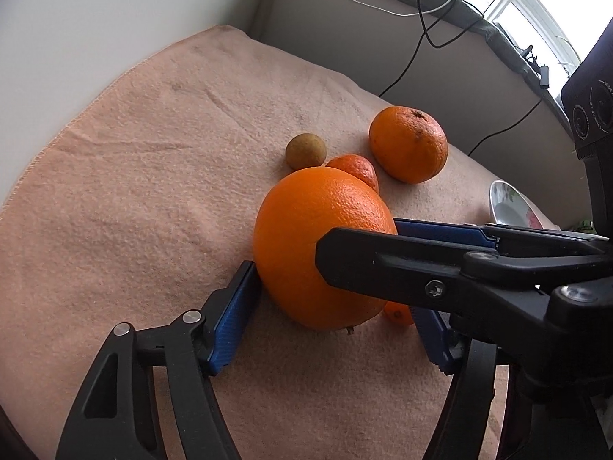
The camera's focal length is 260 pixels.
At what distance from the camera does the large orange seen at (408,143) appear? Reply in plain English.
The depth is 193 mm.
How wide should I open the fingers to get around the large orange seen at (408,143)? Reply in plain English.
Around 71 mm, I'd say.
